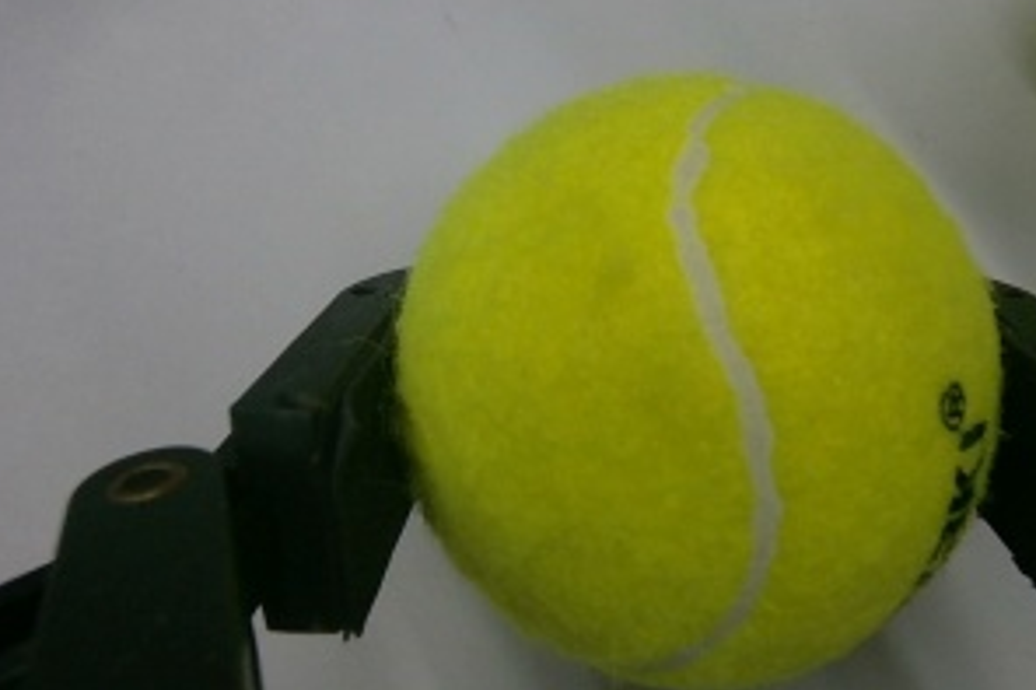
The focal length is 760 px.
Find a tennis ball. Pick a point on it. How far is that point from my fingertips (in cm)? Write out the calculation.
Where the fingertips would meet: at (674, 316), depth ≈ 11.2 cm
Tennis ball: at (701, 380), depth ≈ 6.1 cm
Ahead = object depth - fingertip depth = 6.1 - 11.2 = -5.1 cm
Right of the fingertips ≈ -0.2 cm
Down from the fingertips ≈ 0.2 cm
Total distance = √(ahead² + right² + down²) = √((-5.1)² + (-0.2)² + 0.2²) = 5.1 cm
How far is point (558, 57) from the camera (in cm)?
14.4
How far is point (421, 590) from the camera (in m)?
0.115
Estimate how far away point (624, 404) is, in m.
0.062
